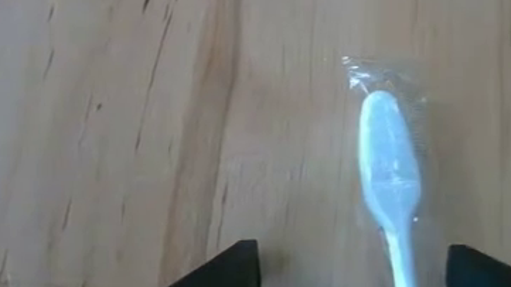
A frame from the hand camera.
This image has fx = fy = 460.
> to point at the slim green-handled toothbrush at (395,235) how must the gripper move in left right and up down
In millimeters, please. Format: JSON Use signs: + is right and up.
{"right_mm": 10, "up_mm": 8}
